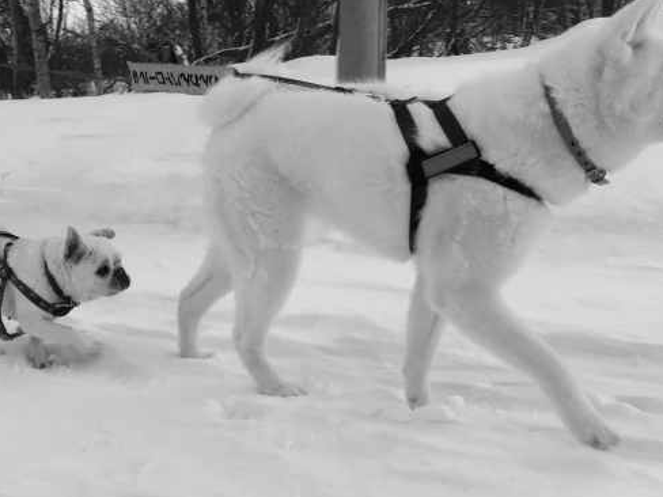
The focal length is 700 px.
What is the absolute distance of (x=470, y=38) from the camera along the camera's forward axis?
18.1 meters

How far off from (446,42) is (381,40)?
44.7ft

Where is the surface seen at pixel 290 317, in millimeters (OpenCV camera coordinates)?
(-232, 384, 3906)

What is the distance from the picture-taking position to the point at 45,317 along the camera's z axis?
332 centimetres

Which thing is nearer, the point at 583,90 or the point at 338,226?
the point at 583,90

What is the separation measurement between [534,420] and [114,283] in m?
2.05

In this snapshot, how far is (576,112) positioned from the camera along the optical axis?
93.6 inches

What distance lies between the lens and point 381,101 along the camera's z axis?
2.76 meters

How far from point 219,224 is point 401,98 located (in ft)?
3.11

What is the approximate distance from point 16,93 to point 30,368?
60.6 ft

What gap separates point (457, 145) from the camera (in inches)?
96.1

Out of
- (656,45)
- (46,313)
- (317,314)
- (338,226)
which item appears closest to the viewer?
(656,45)

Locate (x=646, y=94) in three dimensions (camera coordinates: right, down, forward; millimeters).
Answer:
(1049, -514, 2337)

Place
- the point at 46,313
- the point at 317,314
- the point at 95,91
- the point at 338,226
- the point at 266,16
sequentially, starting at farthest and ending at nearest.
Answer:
the point at 95,91 > the point at 266,16 > the point at 317,314 > the point at 46,313 > the point at 338,226

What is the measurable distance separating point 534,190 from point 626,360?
129 centimetres

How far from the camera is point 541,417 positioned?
259 cm

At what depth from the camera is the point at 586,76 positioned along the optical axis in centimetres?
238

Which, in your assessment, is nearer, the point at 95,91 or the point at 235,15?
the point at 235,15

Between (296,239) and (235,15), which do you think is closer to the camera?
(296,239)

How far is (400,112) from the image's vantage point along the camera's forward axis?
2.62 meters

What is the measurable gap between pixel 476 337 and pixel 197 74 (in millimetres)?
2438

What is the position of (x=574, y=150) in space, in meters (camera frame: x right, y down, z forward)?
(0.83, -0.34, 2.40)

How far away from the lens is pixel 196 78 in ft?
13.3
